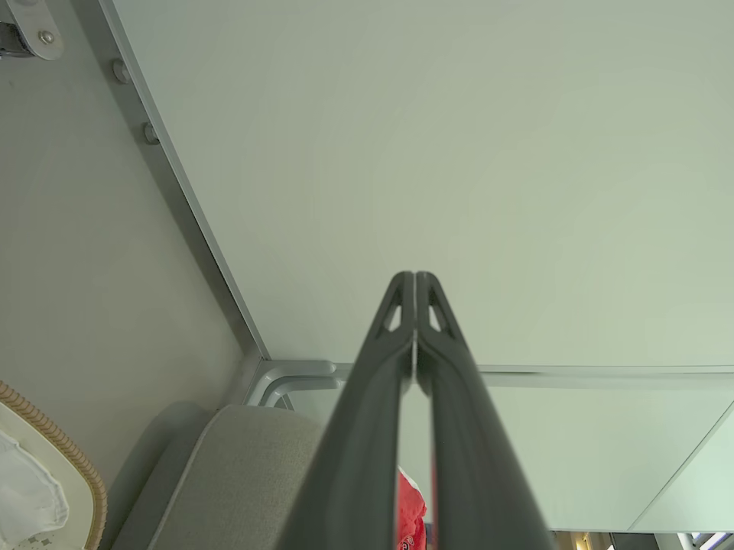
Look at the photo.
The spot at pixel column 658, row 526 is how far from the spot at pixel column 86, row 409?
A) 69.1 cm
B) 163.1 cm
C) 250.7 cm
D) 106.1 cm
B) 163.1 cm
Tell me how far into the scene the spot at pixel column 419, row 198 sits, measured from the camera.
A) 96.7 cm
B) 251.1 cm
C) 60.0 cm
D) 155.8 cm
C) 60.0 cm
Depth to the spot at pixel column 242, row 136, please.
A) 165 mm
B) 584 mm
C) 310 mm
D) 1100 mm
B) 584 mm
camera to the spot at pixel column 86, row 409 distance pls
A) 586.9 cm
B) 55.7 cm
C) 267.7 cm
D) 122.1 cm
B) 55.7 cm
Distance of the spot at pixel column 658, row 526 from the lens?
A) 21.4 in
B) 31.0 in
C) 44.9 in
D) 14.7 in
C) 44.9 in
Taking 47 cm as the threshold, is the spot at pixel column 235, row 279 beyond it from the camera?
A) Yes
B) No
A) Yes
